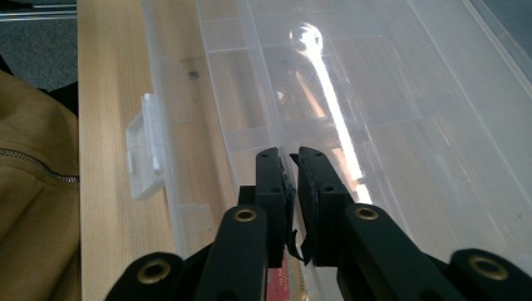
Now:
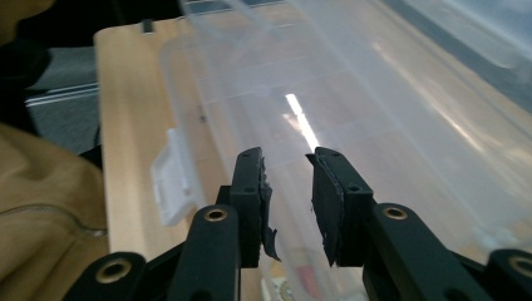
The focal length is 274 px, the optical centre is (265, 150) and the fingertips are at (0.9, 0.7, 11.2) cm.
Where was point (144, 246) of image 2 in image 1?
[117, 210]
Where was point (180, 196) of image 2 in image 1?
[151, 174]
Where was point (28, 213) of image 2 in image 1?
out of view
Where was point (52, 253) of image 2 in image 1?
[18, 201]
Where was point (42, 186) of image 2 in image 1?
[3, 127]
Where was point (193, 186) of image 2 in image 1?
[166, 165]
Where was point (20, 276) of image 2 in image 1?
out of view
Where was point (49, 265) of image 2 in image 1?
[13, 212]
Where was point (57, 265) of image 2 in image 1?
[24, 211]
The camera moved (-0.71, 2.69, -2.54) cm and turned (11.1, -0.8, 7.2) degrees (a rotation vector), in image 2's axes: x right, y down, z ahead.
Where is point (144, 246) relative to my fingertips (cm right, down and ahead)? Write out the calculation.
Same point in image 1: (117, 210)
Lens distortion: small
With the camera's turn undone = (117, 210) rotated by (-11.1, 0.8, -7.2) degrees = (124, 288)
Parallax in y = 288 - 246 = 42 px
Pixels from centre = 288 - 150 = 138 px
Depth = (focal length * move down - pixels from centre * move ahead) / parallax = (274 * 2.69 - 138 * (-2.54)) / 42 = (737.06 - (-350.52)) / 42 = 1087.58 / 42 = 25.9 cm
Right of the camera = (x - centre x) * depth / focal length = (144 - 265) * 25.9 / 274 = -11.4 cm
Down from the camera = (y - centre y) * depth / focal length = (246 - 150) * 25.9 / 274 = 9.1 cm
From the fingertips = (right, down, depth) - fingertips = (-11.4, 9.1, 25.9) - (0.9, 0.7, 11.2) = (-12.3, 8.4, 14.7) cm
Would the fingertips close on that exact spot? no
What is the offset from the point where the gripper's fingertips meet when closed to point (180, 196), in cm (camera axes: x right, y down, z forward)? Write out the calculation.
Same point in image 1: (151, 174)
Lens distortion: small
With the camera's turn undone = (151, 174) rotated by (-11.1, 0.8, -7.2) degrees = (158, 243)
Parallax in y = 243 - 196 = 47 px
Pixels from centre = 243 - 150 = 93 px
Depth = (focal length * move down - pixels from centre * move ahead) / parallax = (274 * 2.69 - 93 * (-2.54)) / 47 = (737.06 - (-236.22)) / 47 = 973.28 / 47 = 20.7 cm
Right of the camera = (x - centre x) * depth / focal length = (180 - 265) * 20.7 / 274 = -6.4 cm
Down from the camera = (y - centre y) * depth / focal length = (196 - 150) * 20.7 / 274 = 3.5 cm
From the fingertips = (right, down, depth) - fingertips = (-6.4, 3.5, 20.7) - (0.9, 0.7, 11.2) = (-7.3, 2.8, 9.5) cm
Would the fingertips close on that exact spot? no
